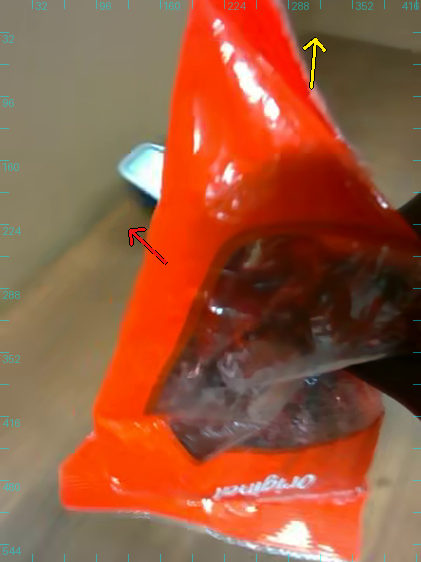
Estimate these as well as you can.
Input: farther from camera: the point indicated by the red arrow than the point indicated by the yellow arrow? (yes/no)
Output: no
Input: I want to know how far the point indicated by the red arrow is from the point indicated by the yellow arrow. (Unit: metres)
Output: 0.771
